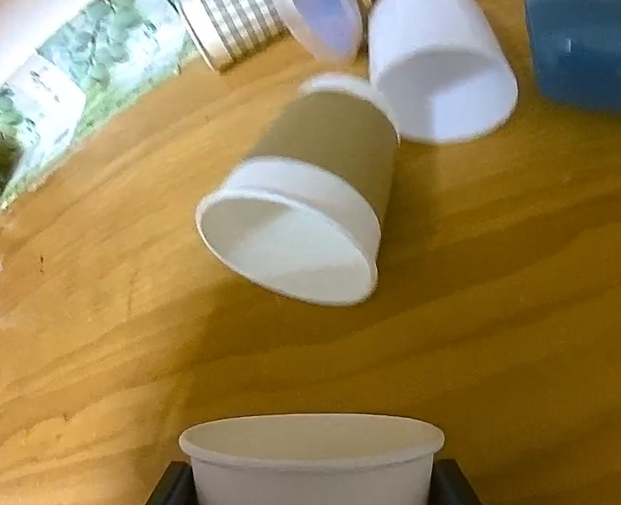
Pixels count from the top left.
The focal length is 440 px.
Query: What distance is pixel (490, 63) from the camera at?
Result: Depth: 6.5 inches.
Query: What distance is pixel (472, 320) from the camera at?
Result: Depth: 6.3 inches.
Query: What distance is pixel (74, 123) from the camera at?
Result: Depth: 17.7 inches.
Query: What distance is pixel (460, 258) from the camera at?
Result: Depth: 6.8 inches.
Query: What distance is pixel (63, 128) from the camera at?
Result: Depth: 18.2 inches.
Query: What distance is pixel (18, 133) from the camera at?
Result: Depth: 19.3 inches.
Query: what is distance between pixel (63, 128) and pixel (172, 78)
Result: 7.4 inches
